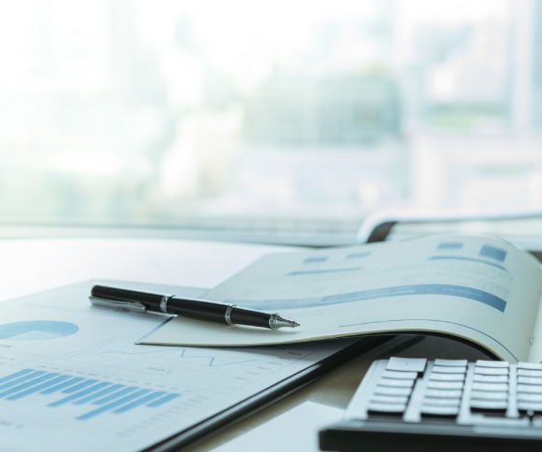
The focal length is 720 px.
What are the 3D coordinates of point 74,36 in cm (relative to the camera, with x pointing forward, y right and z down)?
(783, -213, -206)

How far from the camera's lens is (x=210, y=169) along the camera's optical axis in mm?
10058

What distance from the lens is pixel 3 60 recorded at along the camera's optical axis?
6.96 m

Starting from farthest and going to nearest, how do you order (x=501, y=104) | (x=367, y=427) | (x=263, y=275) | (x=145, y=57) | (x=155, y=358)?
(x=145, y=57) > (x=501, y=104) > (x=263, y=275) > (x=155, y=358) > (x=367, y=427)

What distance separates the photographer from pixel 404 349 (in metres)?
0.43

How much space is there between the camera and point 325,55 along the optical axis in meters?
9.01

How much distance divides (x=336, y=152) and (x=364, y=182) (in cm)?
54

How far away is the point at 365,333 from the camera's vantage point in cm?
40

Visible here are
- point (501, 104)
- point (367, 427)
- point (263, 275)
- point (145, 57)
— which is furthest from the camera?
point (145, 57)

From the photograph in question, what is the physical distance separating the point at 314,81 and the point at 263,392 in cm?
939

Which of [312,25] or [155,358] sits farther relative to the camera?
[312,25]

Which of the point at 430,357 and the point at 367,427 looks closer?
the point at 367,427

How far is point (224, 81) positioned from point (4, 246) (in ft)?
30.1

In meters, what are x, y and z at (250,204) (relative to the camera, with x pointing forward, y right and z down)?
(9.80, -0.28, -0.29)

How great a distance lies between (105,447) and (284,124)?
383 inches

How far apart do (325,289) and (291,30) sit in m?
8.74

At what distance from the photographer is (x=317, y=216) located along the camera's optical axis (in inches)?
347

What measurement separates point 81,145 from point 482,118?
203 inches

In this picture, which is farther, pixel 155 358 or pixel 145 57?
pixel 145 57

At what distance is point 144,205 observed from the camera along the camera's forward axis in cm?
1056

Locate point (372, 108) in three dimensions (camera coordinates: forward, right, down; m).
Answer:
(9.14, 1.29, -1.49)

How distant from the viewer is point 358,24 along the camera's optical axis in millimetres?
8091

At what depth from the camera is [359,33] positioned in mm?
8176
